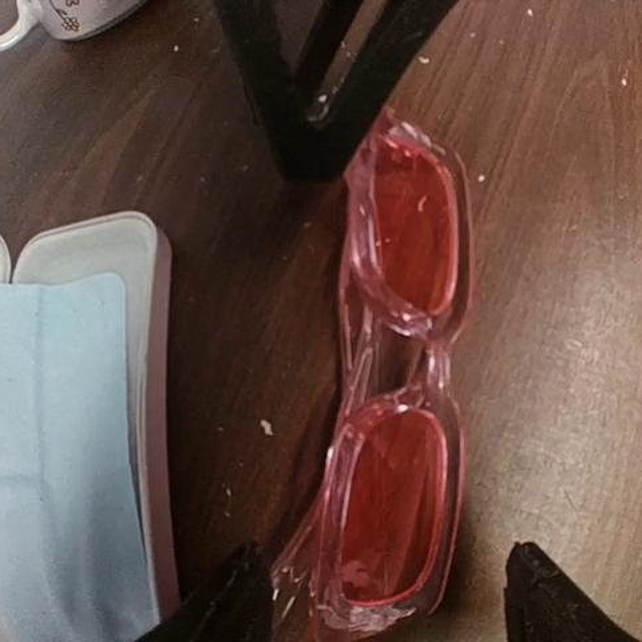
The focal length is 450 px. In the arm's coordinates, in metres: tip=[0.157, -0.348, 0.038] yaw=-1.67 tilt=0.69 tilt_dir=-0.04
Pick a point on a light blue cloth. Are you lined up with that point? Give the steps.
Light blue cloth: at (52, 504)
Spot straight below the gripper: (393, 544)
Error right in the image ≈ -0.111 m
Error up in the image ≈ 0.002 m
Image right, in the arm's axes = (cos(yaw), sin(yaw)) = (cos(-1.67), sin(-1.67)) = (-0.099, -0.995)
Image up, in the arm's axes = (-sin(yaw), cos(yaw)) = (0.995, -0.099)
Move = error right × image right + error up × image up = -0.111 × (-0.099, -0.995) + 0.002 × (0.995, -0.099) = (0.013, 0.110) m
New position = tip + move = (0.157, -0.348) + (0.013, 0.110) = (0.170, -0.238) m
Distance to move = √(0.013² + 0.110²) = 0.111 m
Lined up (within 0.02 m)? 0.111 ≥ 0.02, so no
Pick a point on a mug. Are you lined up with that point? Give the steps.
Mug: at (67, 19)
Spot straight below the gripper: (393, 544)
Error right in the image ≈ -0.172 m
Error up in the image ≈ 0.230 m
Image right, in the arm's axes = (cos(yaw), sin(yaw)) = (cos(-1.67), sin(-1.67)) = (-0.099, -0.995)
Image up, in the arm's axes = (-sin(yaw), cos(yaw)) = (0.995, -0.099)
Move = error right × image right + error up × image up = -0.172 × (-0.099, -0.995) + 0.230 × (0.995, -0.099) = (0.246, 0.148) m
New position = tip + move = (0.157, -0.348) + (0.246, 0.148) = (0.403, -0.200) m
Distance to move = √(0.246² + 0.148²) = 0.287 m
Lined up (within 0.02 m)? 0.287 ≥ 0.02, so no
